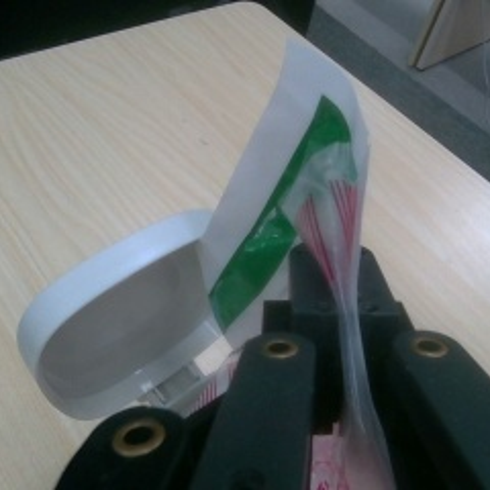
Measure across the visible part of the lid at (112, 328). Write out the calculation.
Real size: about 5.2 cm
Edges: (33, 375), (200, 277)
Size in the image = sqrt((200 - 33)^2 + (375 - 277)^2) = 194 px
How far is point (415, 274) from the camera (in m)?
0.352
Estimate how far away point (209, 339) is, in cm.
18.0
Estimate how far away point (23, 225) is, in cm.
31.9
